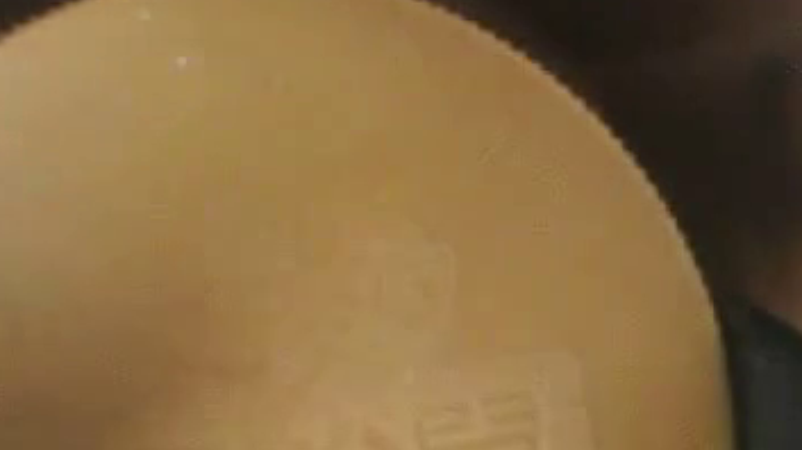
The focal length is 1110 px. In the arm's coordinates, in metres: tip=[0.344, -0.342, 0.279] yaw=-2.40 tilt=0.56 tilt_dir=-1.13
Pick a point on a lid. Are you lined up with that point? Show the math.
Lid: at (241, 335)
Where the gripper would land: (254, 377)
Error right in the image ≈ -0.005 m
Error up in the image ≈ 0.005 m
Image right, in the arm's axes = (cos(yaw), sin(yaw)) = (cos(-2.40), sin(-2.40)) = (-0.737, -0.675)
Image up, in the arm's axes = (-sin(yaw), cos(yaw)) = (0.675, -0.737)
Move = error right * image right + error up * image up = -0.005 * (-0.737, -0.675) + 0.005 * (0.675, -0.737) = (0.007, 0.000) m
New position = tip + move = (0.344, -0.342) + (0.007, 0.000) = (0.351, -0.342) m
Length of the move = sqrt(0.007^2 + 0.000^2) = 0.007 m
Lined up (within 0.02 m)? 0.007 < 0.02, so yes
